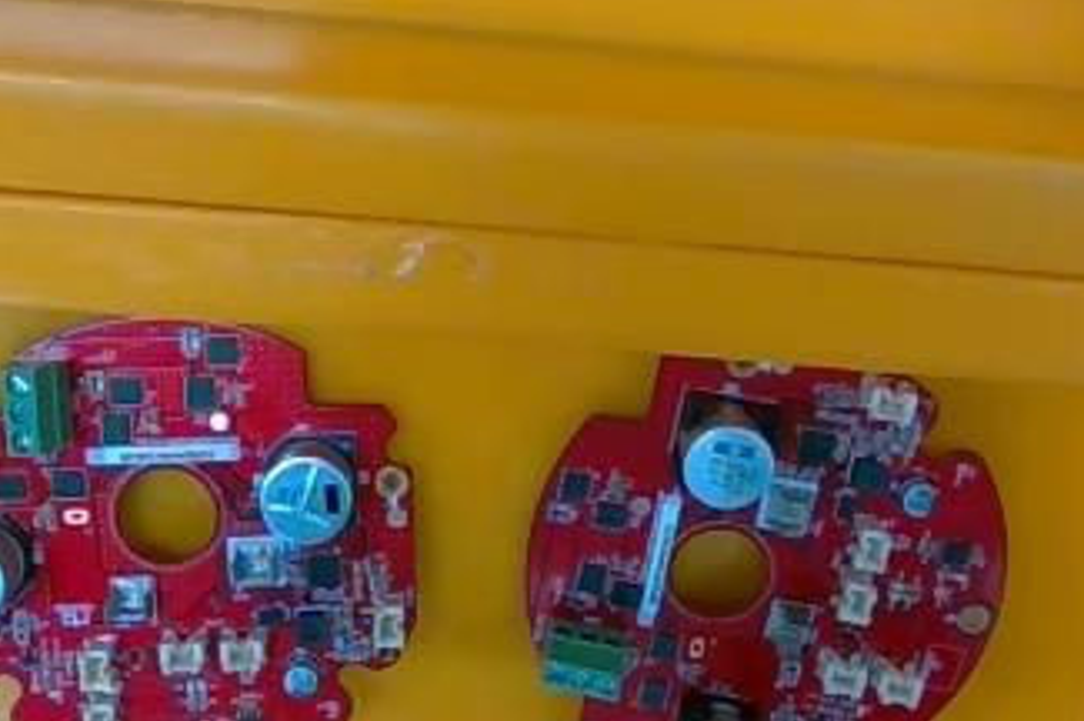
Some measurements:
(1) Not the length, the width: how wide is the green terminal block at pixel (35, 412), in inches?
Solution: About 0.5 in
